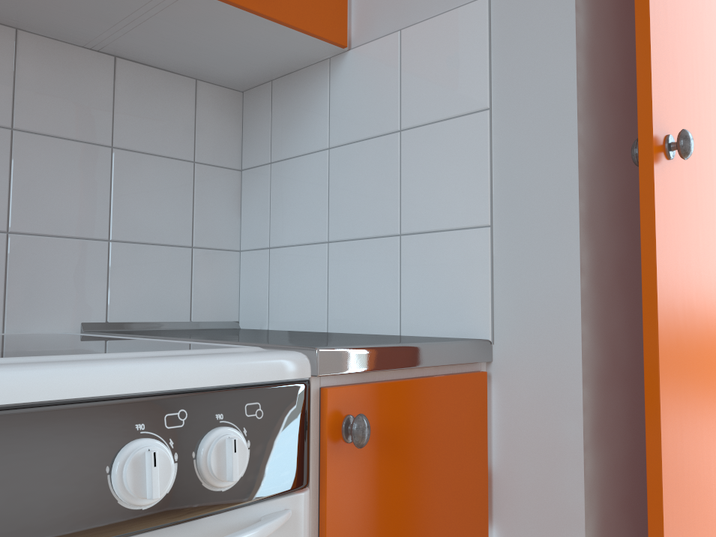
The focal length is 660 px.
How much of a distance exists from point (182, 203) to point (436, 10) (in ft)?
2.14

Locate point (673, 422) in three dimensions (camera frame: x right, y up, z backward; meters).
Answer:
(0.40, -0.20, -0.86)

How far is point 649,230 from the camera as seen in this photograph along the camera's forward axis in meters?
0.86

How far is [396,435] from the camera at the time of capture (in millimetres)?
867

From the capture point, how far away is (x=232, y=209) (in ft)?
4.93

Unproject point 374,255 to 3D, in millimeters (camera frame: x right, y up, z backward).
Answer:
(30, 24, -1212)

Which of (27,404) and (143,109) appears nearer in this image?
(27,404)

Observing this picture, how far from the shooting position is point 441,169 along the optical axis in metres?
1.11

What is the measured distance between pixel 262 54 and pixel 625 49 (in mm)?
668

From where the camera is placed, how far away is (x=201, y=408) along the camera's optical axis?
2.15 ft

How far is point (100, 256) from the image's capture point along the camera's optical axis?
1.28 meters

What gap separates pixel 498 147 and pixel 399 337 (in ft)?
1.11

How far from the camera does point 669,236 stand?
88 cm

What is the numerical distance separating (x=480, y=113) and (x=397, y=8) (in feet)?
0.97

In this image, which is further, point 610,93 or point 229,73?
point 229,73

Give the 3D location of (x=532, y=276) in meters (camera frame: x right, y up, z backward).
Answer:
(0.26, -0.01, -0.99)

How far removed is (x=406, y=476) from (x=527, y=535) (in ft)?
0.78

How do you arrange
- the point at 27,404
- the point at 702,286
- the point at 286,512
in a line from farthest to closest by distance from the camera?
the point at 702,286 > the point at 286,512 > the point at 27,404

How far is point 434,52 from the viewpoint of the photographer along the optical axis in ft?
3.73

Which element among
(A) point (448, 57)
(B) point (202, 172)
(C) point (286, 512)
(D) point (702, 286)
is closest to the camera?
(C) point (286, 512)

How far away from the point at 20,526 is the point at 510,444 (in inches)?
27.3

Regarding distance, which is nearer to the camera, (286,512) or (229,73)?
(286,512)

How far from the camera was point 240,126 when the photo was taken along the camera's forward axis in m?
1.53
